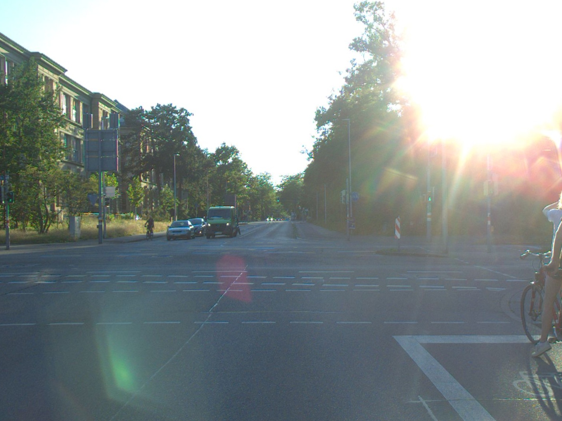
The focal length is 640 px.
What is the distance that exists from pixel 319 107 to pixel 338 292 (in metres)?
42.0

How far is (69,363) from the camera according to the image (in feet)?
22.8

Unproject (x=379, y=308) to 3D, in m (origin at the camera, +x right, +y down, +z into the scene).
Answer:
(1.65, 1.57, 10.66)

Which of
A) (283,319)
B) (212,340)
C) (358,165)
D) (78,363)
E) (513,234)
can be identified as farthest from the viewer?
(358,165)

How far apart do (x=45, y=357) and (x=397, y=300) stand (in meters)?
6.44

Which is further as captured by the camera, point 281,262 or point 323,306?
point 281,262

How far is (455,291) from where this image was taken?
12.8 m

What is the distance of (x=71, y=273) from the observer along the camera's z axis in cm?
1845

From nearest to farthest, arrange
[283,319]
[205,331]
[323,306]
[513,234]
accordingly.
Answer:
[205,331] < [283,319] < [323,306] < [513,234]

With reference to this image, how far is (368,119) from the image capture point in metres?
51.2

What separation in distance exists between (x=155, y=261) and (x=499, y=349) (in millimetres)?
16025

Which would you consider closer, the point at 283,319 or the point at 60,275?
the point at 283,319

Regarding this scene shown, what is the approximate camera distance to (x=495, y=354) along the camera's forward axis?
7030 mm

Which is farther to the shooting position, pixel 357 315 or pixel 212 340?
pixel 357 315

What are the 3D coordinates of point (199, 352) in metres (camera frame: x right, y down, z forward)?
(-0.92, 1.53, 7.32)

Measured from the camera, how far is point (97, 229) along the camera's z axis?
1929 inches

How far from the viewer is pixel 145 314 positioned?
33.6 ft

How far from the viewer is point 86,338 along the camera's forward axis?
8333 millimetres

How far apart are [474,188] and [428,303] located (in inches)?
1389

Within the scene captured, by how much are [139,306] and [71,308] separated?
1096 mm

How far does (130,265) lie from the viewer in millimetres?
20787

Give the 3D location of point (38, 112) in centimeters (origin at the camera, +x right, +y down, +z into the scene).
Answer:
(-1764, -681, 4791)

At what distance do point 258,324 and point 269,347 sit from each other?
1509 mm
